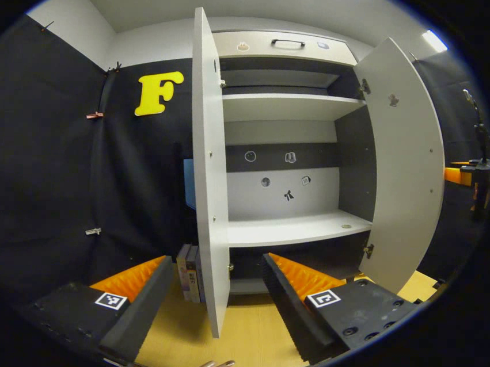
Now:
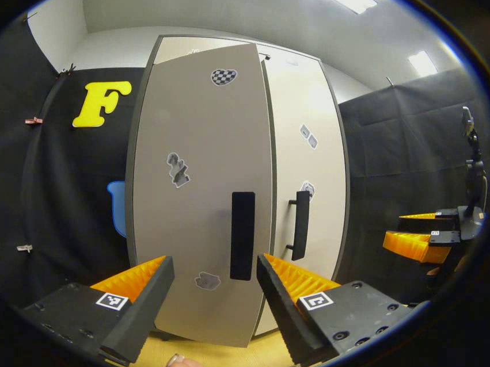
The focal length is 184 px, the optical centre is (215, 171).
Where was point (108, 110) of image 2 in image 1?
[166, 98]
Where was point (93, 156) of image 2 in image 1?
[160, 140]
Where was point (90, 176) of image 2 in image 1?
[160, 157]
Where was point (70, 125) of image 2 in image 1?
[132, 114]
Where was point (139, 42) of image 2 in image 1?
[172, 35]
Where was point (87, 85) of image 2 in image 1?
[140, 79]
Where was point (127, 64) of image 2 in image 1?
[172, 57]
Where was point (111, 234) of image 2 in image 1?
[180, 211]
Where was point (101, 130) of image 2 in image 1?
[164, 116]
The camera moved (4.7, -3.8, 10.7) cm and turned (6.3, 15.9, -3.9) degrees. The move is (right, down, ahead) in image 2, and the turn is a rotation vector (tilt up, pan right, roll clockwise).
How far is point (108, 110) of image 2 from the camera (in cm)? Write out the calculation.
In image 1: (166, 98)
Lens distortion: too large to triangulate
Estimated depth ≈ 79.1 cm
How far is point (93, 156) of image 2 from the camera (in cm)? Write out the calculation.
In image 1: (160, 140)
Lens distortion: too large to triangulate
Estimated depth ≈ 74.6 cm
